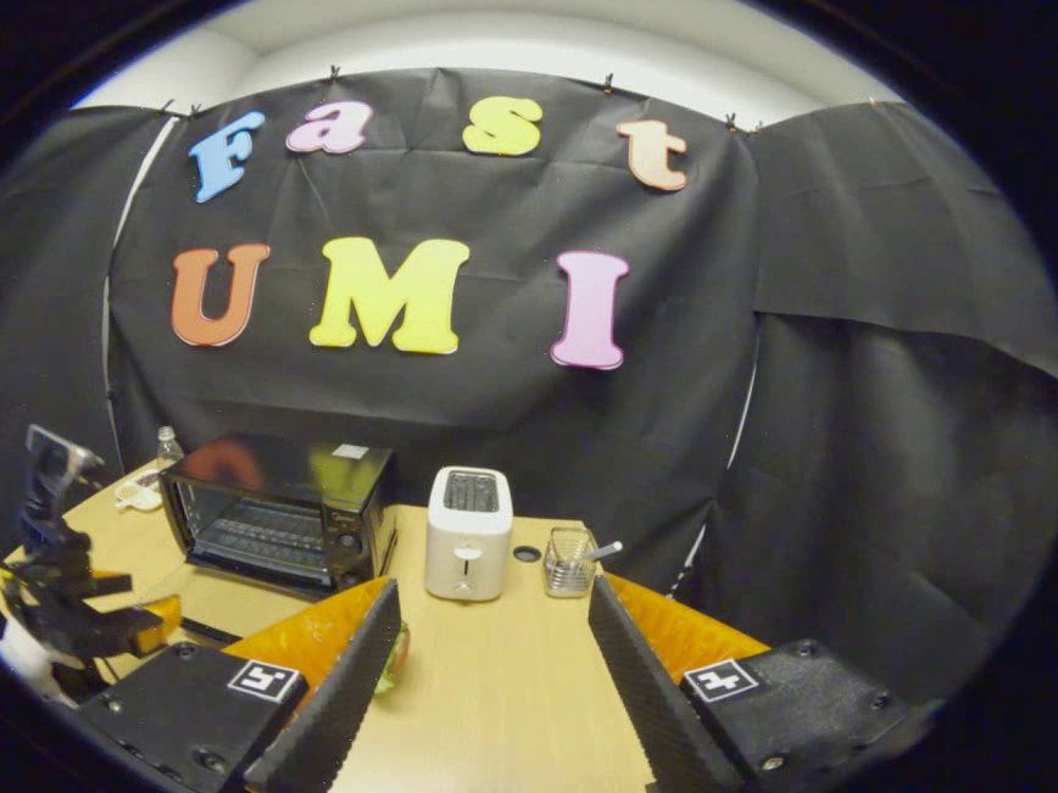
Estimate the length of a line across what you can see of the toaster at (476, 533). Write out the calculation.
Real size: about 10.8 cm
Edge pixels: (428, 531), (509, 535)
Apparent size = sqrt((509 - 428)^2 + (535 - 531)^2) = 81 px
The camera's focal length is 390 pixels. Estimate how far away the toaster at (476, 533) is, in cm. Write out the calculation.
Depth = focal length * real size / apparent size = 390 * 10.8 / 81 = 52.0 cm
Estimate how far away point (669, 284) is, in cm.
79.9
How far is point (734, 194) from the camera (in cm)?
72.6
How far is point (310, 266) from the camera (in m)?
0.782
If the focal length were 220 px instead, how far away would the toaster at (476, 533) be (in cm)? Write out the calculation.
Depth = focal length * real size / apparent size = 220 * 10.8 / 81 = 29.3 cm
